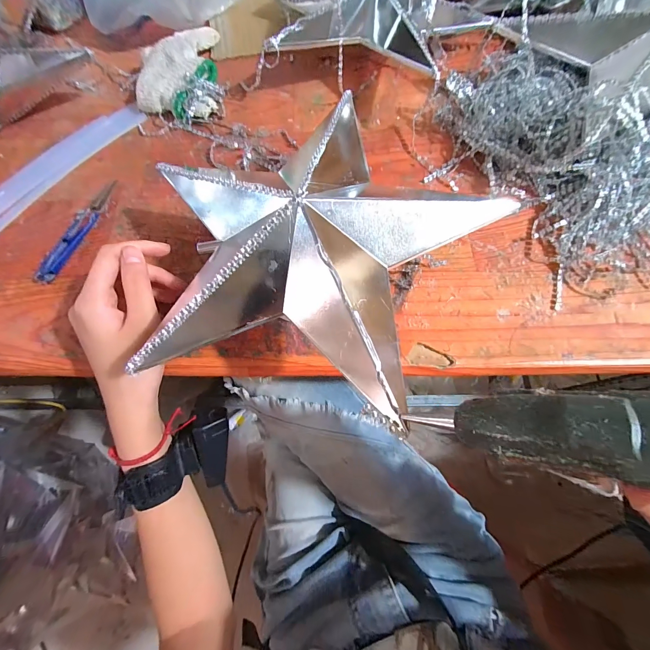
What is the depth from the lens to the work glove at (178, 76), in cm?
36.0
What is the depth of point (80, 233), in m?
0.30
